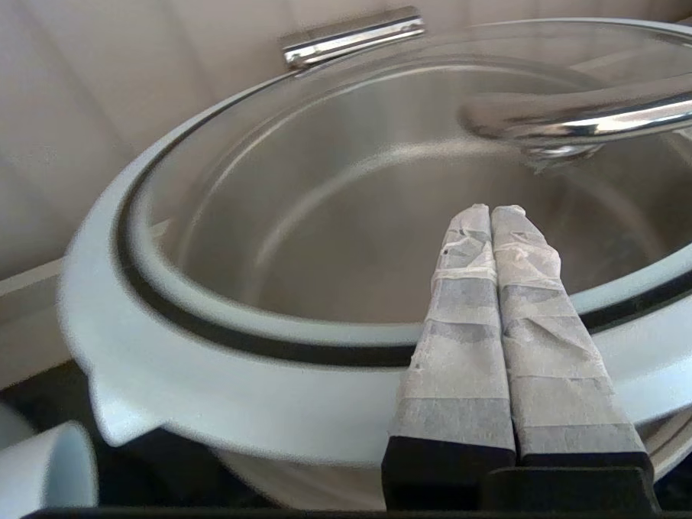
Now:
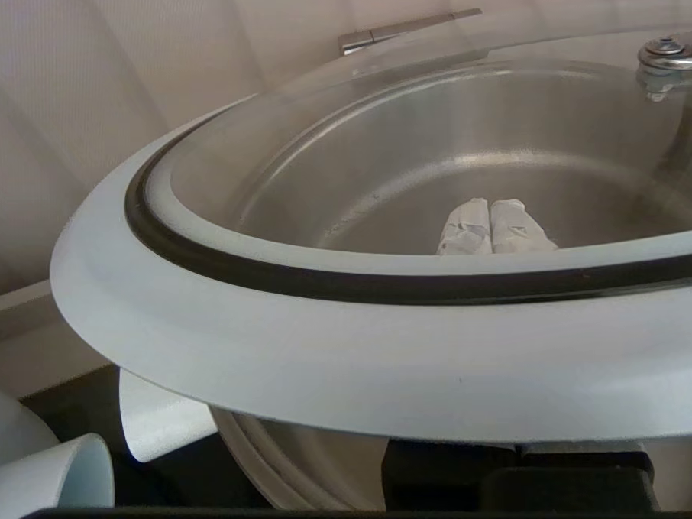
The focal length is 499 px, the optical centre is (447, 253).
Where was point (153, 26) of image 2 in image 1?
[96, 35]
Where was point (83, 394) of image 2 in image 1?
[50, 385]
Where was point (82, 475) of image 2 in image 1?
[65, 462]
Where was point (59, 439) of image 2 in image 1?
[37, 428]
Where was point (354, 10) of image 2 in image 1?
[294, 13]
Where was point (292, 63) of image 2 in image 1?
[237, 65]
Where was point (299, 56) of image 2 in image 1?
[243, 59]
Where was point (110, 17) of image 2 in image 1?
[51, 27]
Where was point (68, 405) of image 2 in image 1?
[37, 395]
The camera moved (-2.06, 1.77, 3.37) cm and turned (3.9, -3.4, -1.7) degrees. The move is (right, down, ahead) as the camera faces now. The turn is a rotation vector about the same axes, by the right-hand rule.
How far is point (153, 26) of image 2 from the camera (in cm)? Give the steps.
Same point in image 1: (96, 35)
Lens distortion: small
Corrected for the turn = (96, 35) rotated by (-3.9, 3.4, 1.7) degrees = (153, 72)
Disparity in y = 72 - 26 = 46 px
Pixels from centre = 72 - 253 = -181 px
Depth = (focal length * move down - pixels from centre * move ahead) / disparity = (499 * 1.77 - (-181) * 3.37) / 46 = (883.23 - (-609.97)) / 46 = 1493.2 / 46 = 32.5 cm
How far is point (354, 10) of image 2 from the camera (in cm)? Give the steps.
Same point in image 1: (294, 13)
Lens distortion: small
Corrected for the turn = (294, 13) rotated by (-3.9, 3.4, 1.7) degrees = (336, 53)
Disparity in y = 53 - 10 = 43 px
Pixels from centre = 53 - 253 = -200 px
Depth = (focal length * move down - pixels from centre * move ahead) / disparity = (499 * 1.77 - (-200) * 3.37) / 43 = (883.23 - (-674)) / 43 = 1557.23 / 43 = 36.2 cm
